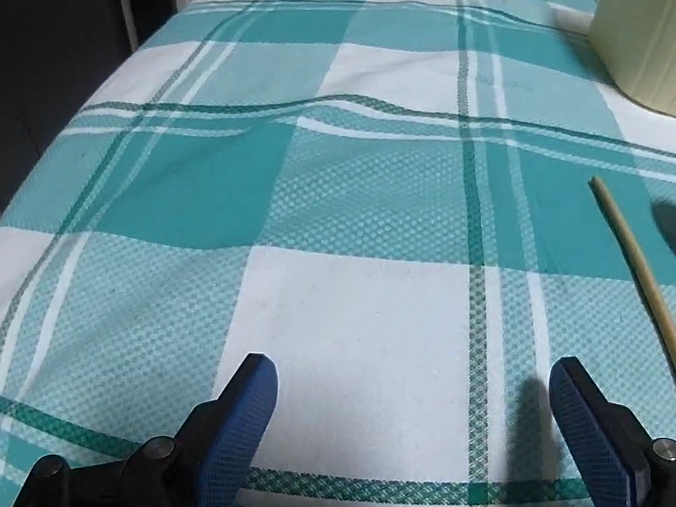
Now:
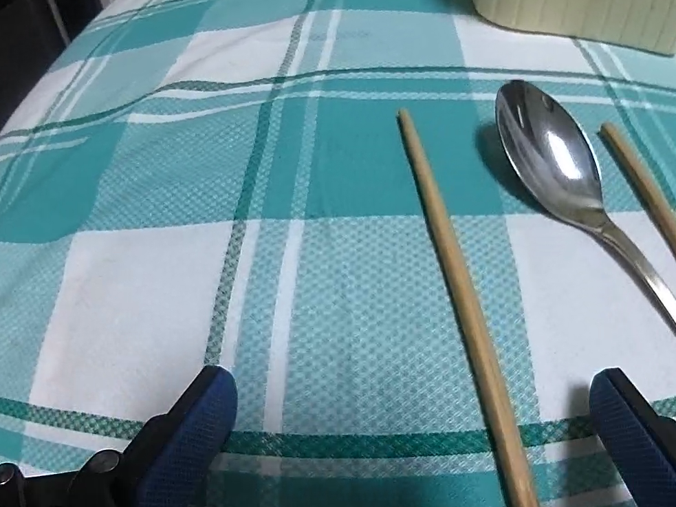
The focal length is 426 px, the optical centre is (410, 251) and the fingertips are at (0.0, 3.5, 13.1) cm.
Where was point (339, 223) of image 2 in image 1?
[571, 280]
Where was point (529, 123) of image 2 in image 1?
out of view
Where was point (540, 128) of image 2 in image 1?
out of view
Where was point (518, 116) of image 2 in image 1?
out of view
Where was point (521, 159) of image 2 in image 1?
out of view
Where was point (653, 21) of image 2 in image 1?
out of view
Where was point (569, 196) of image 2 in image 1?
out of view
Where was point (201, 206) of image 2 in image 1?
[425, 241]
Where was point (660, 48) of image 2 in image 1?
out of view
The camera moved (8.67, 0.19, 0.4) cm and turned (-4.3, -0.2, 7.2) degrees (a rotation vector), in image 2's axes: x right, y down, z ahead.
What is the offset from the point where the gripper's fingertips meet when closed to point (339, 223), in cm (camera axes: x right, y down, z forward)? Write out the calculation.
In image 1: (571, 280)
Lens distortion: small
Without the rotation = (571, 280) rotated by (4.3, 0.2, -7.2) degrees = (573, 228)
Disparity in x = 573 - 339 = 234 px
Pixels from centre = 573 - 410 = 163 px
Depth = (focal length * move right - pixels from centre * move ahead) / disparity = (426 * 8.67 - 163 * 0.4) / 234 = (3693.42 - 65.2) / 234 = 3628.22 / 234 = 15.5 cm
Right of the camera = (x - centre x) * depth / focal length = (339 - 410) * 15.5 / 426 = -2.6 cm
Down from the camera = (y - centre y) * depth / focal length = (223 - 251) * 15.5 / 426 = -1.0 cm
Offset = (right, down, depth) - fingertips = (-2.6, -1.0, 15.5) - (0.0, 3.5, 13.1) = (-2.6, -4.5, 2.4) cm
If I closed now, would that point be between the fingertips? no
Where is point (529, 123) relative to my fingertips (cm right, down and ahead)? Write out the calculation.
In image 1: out of view, so can't triangulate
Depth by eye ~ 15.0 cm
Right of the camera ~ 4.5 cm
Down from the camera ~ -4.8 cm
Offset = (right, down, depth) - fingertips = (4.5, -4.8, 15.0) - (0.0, 3.5, 13.1) = (4.5, -8.3, 1.9) cm
If I closed now, would that point be between the fingertips? no
